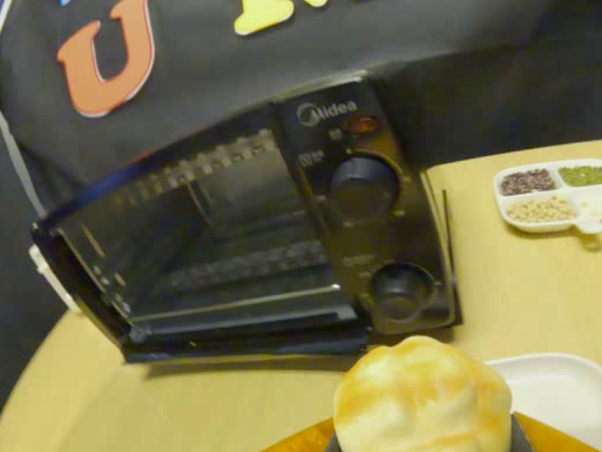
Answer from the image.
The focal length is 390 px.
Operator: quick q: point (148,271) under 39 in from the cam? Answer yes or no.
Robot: Yes
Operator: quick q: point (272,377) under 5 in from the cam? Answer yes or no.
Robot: No
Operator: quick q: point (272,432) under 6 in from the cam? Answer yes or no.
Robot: No
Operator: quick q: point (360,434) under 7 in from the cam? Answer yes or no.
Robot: Yes
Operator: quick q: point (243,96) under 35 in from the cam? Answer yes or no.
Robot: Yes
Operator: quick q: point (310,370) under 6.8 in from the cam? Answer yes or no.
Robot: No
